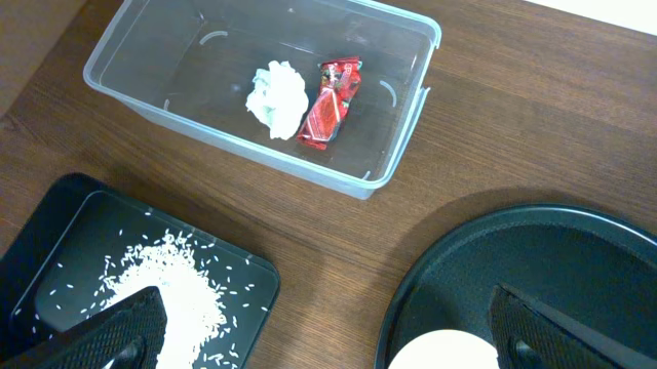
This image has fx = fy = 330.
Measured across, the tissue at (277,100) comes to 68 millimetres.
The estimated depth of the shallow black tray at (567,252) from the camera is 352 millimetres.
